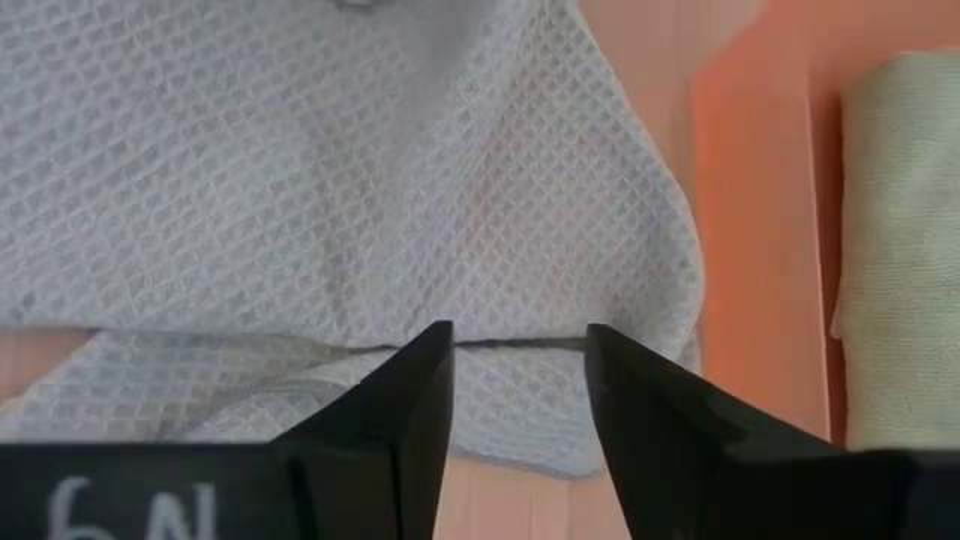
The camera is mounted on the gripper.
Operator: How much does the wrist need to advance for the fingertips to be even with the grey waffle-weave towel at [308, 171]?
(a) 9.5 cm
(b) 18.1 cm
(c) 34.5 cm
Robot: (a)
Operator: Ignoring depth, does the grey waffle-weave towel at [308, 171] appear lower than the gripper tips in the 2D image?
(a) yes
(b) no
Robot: (b)
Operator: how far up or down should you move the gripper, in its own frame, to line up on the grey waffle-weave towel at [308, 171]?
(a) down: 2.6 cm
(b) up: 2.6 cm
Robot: (b)
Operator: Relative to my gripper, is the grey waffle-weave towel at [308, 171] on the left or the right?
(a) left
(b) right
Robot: (a)
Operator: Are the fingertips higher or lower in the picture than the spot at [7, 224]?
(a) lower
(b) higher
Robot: (a)
